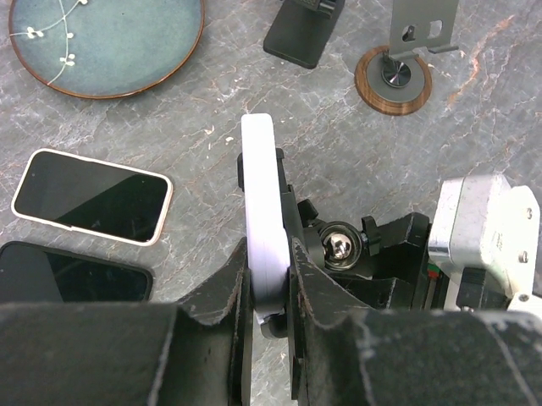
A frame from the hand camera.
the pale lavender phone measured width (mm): 12
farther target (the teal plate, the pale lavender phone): teal plate
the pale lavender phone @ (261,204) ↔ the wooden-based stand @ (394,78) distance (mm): 343
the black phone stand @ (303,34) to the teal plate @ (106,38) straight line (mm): 232
